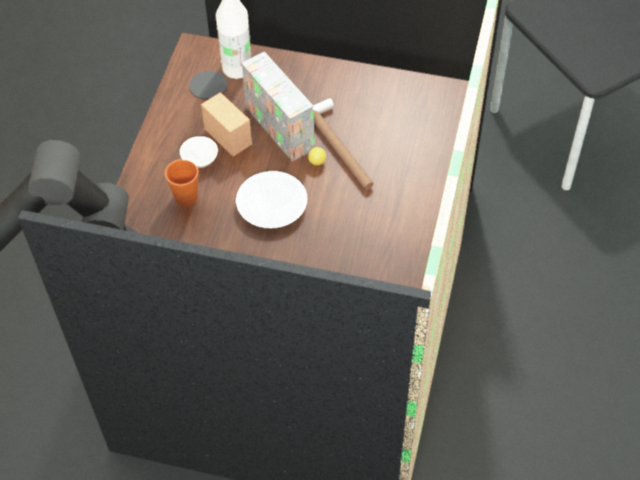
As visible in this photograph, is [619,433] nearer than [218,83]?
No

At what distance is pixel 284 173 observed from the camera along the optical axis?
8.977 feet

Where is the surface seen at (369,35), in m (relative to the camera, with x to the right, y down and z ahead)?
(0.137, -0.566, 3.184)

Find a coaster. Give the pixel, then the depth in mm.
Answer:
[208, 84], 2927 mm

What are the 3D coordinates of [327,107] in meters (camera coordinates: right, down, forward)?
(0.019, -0.329, 2.857)

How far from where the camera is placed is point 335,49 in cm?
326.1

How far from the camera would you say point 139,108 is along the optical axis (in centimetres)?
385.5

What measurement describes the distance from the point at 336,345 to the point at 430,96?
2.714ft

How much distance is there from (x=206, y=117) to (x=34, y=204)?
1.822 ft

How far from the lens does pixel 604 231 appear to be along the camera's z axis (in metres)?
3.543

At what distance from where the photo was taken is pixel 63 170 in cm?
235.6

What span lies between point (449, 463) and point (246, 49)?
1229 millimetres

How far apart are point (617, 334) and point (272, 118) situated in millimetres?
1268

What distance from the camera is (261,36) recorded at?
329.1 cm

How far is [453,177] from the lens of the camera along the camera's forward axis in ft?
7.667

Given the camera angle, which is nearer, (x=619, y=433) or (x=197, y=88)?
(x=197, y=88)

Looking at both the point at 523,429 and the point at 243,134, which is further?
the point at 523,429

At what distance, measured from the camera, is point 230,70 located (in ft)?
9.590
